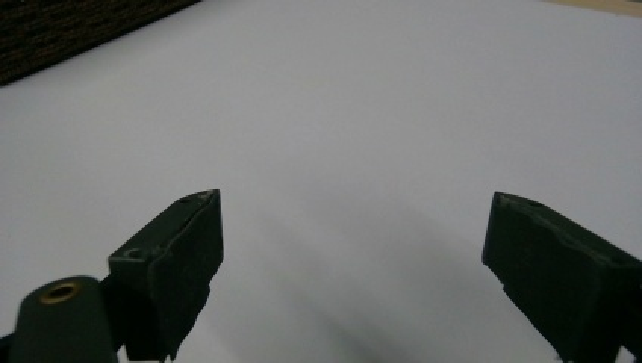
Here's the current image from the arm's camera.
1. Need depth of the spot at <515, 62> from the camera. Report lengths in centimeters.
I'd say 26 cm.
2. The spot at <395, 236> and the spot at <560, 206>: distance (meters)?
About 0.09 m.
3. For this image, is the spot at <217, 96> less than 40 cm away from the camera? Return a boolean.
True
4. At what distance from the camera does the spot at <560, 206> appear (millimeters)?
175 mm.
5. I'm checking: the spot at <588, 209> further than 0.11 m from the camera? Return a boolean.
True
